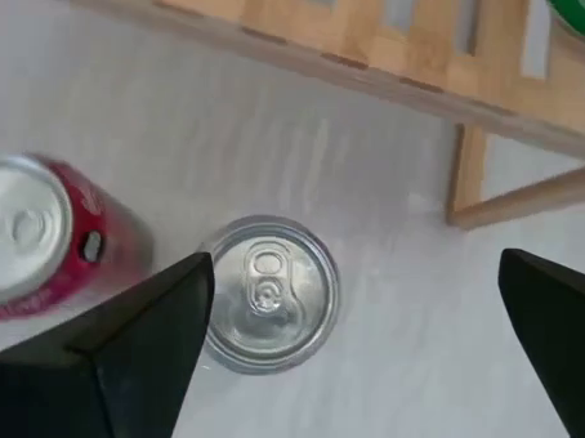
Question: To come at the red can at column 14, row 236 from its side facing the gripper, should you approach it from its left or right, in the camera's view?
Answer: Right.

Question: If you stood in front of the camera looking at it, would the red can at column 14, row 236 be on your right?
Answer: Yes.

